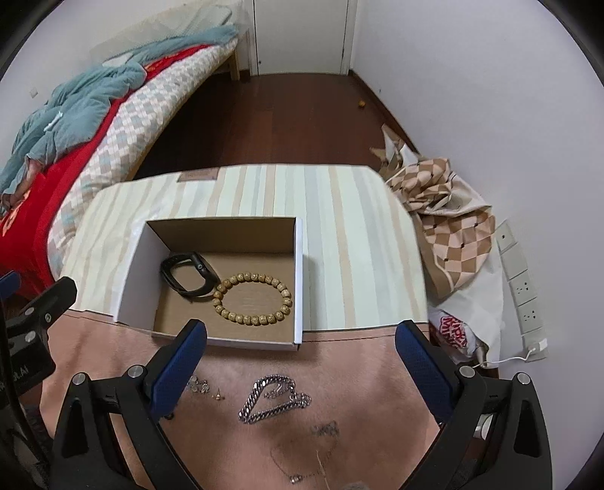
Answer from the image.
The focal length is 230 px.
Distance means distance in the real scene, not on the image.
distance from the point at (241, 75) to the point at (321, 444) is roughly 242 cm
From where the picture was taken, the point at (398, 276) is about 27 cm away.
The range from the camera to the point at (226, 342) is 18 cm.
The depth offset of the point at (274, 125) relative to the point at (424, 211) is 56 cm.
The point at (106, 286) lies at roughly 24 cm from the camera.
